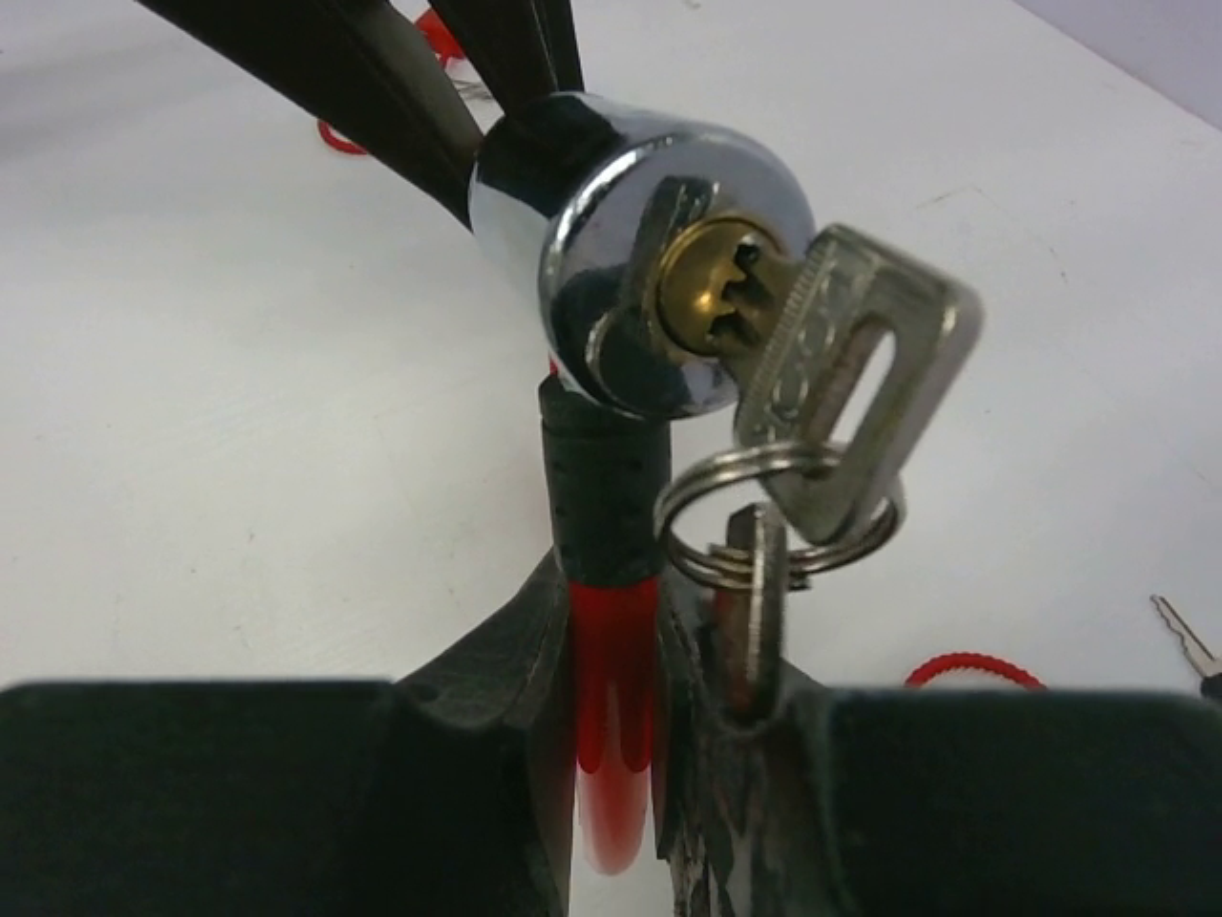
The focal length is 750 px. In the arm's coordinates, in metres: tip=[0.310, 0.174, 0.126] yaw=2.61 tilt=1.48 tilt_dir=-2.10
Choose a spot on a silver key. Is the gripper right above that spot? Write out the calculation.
Silver key: pixel (860, 291)
Where the gripper would land: (614, 560)
Error right in the picture ≈ 0.020 m
Error up in the picture ≈ -0.020 m (measured in the arm's xy plane; from this camera angle, the point appears above the landing spot)
Picture right, in the arm's axes = (cos(yaw), sin(yaw)) = (cos(2.61), sin(2.61)) = (-0.862, 0.507)
Picture up, in the arm's axes = (-sin(yaw), cos(yaw)) = (-0.507, -0.862)
Move = error right × picture right + error up × picture up = 0.020 × (-0.862, 0.507) + (-0.020) × (-0.507, -0.862) = (-0.007, 0.027) m
New position = tip + move = (0.310, 0.174) + (-0.007, 0.027) = (0.303, 0.201) m
Distance to move = √((-0.007)² + 0.027²) = 0.028 m
Lined up (within 0.02 m)? 0.028 ≥ 0.02, so no
